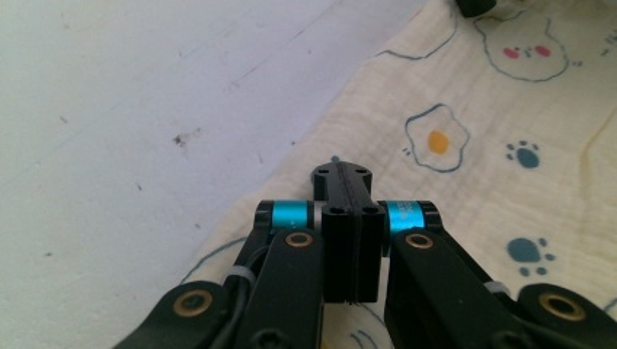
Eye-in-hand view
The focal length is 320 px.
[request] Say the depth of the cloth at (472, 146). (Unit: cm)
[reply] 14.8 cm
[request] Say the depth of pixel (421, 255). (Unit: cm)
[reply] 6.6 cm
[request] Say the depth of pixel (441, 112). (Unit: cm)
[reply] 15.6 cm
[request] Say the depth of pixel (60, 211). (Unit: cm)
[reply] 12.6 cm
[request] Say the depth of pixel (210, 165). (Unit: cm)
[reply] 13.9 cm
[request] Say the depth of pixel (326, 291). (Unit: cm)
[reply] 8.1 cm
